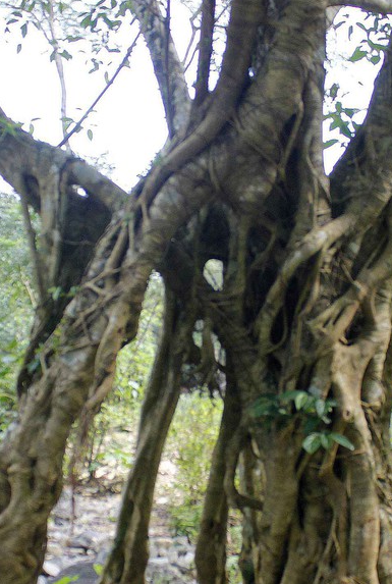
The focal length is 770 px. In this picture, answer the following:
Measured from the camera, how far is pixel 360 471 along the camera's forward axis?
3322 millimetres

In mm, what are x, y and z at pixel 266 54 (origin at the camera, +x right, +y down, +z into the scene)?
(336, -1122, 3777)

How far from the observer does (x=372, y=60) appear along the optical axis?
4610 mm

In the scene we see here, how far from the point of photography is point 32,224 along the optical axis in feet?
14.2

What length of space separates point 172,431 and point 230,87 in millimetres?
5271

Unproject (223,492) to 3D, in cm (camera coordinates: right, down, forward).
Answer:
(16, 116, 438)

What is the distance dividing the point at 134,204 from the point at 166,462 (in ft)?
22.7

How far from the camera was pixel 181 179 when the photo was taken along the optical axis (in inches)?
148

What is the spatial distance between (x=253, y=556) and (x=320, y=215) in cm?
207

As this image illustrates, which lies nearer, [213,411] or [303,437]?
[303,437]

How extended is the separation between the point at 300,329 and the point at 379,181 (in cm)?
79

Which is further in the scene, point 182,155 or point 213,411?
point 213,411

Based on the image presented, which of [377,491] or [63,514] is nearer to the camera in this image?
[377,491]

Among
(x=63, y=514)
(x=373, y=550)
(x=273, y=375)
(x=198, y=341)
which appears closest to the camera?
(x=373, y=550)

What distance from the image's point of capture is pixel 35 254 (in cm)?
427

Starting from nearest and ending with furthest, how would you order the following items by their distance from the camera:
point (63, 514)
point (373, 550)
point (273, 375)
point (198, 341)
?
point (373, 550), point (273, 375), point (198, 341), point (63, 514)

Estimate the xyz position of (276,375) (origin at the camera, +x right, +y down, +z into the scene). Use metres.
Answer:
(0.40, 0.42, 3.84)

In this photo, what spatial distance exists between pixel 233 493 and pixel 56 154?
2.07 metres

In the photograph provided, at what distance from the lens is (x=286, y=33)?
3642mm

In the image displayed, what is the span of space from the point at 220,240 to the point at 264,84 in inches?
37.2

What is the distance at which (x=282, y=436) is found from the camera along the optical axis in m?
3.48

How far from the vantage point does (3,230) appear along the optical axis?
1130 cm

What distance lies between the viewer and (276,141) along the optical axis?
370 centimetres
